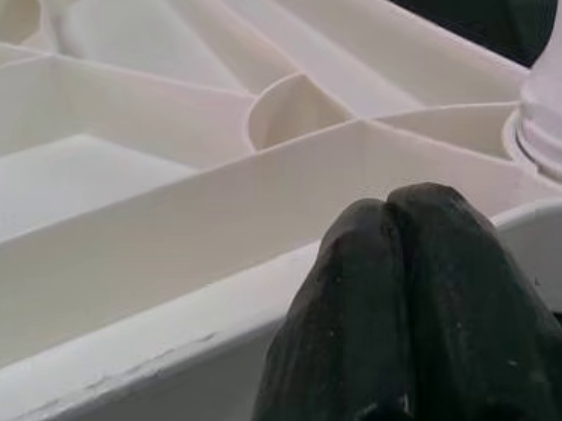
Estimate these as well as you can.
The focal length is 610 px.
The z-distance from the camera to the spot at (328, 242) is 8 cm.
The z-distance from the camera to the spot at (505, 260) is 7 cm.
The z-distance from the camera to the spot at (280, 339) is 7 cm.
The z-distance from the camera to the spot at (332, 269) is 7 cm.
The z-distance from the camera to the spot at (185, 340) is 11 cm.
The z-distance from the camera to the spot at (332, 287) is 7 cm.
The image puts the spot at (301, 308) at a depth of 7 cm.
